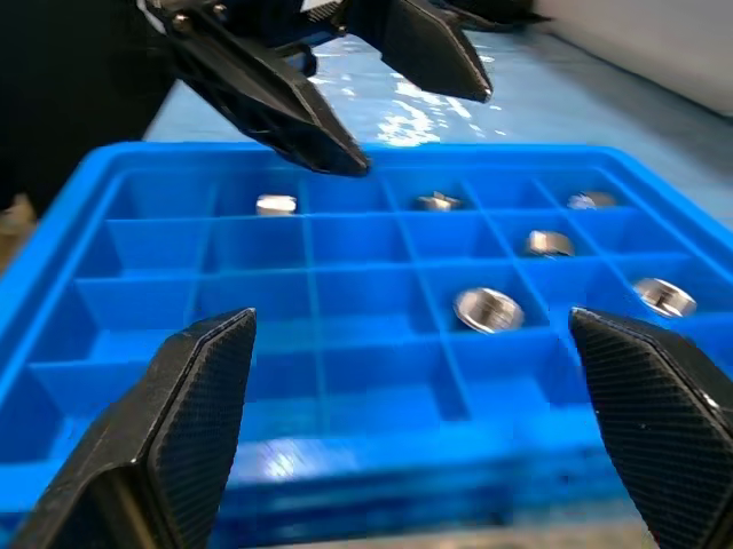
**Question:** If I drew a straight line from the point at (351, 515) to the point at (395, 65), how long would it be?
A: 57 inches B: 7 inches C: 13 inches D: 28 inches
**Answer:** B

**Question:** So how far away from us is the point at (351, 515) in this picture?
A: 4 inches B: 2 inches C: 3 inches D: 6 inches
**Answer:** D

**Question:** The point at (391, 204) vs the point at (395, 65), which is nearer the lens?
A: the point at (391, 204) B: the point at (395, 65)
**Answer:** B

